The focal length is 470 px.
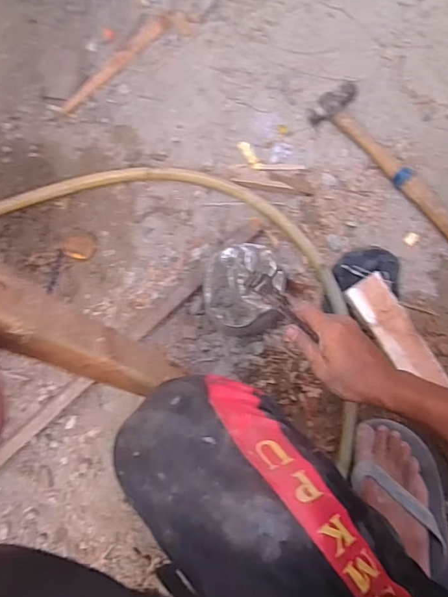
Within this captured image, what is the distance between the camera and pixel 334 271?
0.71m

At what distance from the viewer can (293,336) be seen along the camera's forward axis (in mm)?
516

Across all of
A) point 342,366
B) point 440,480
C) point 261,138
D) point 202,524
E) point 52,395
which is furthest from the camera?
point 261,138

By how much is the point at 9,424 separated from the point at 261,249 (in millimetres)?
444

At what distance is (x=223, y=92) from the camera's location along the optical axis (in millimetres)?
824

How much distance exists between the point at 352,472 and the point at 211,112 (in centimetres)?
62.4

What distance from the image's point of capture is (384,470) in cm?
61.2

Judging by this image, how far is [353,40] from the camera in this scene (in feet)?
2.74

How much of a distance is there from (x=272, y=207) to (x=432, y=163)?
0.935ft

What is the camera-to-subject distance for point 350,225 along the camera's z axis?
0.75 meters

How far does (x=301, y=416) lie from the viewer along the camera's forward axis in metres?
0.68

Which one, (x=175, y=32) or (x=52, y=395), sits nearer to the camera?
(x=52, y=395)

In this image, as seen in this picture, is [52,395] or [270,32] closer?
[52,395]

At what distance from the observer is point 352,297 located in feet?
2.30

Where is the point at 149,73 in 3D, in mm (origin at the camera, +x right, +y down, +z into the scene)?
(-129, -396, 836)

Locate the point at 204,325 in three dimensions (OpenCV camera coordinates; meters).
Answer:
(-0.028, 0.041, 0.715)

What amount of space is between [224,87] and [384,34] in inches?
12.27

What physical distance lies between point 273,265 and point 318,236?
0.14 metres

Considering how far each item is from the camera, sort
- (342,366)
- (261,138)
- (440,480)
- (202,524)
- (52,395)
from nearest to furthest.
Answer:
(202,524) < (342,366) < (440,480) < (52,395) < (261,138)

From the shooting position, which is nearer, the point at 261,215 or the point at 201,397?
the point at 201,397

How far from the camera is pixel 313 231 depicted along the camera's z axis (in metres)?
0.75

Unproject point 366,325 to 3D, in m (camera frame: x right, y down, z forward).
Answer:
(0.212, 0.040, 0.681)

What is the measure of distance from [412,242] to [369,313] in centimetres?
15.7
